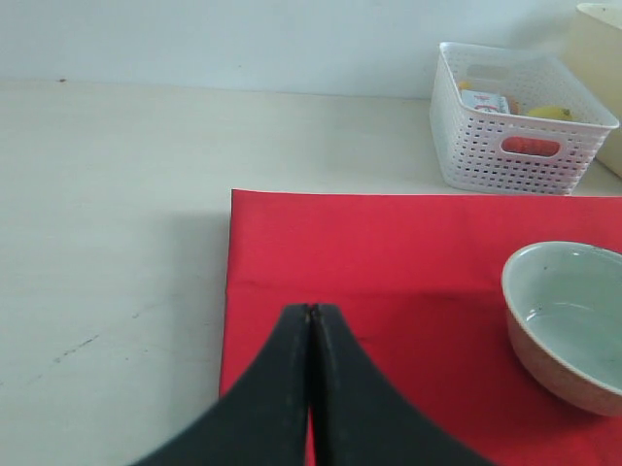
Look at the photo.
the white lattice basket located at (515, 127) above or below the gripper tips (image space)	above
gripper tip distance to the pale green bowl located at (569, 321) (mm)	291
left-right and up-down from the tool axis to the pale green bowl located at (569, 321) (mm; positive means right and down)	182, 121
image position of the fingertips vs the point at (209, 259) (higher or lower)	lower
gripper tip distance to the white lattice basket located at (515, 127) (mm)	389
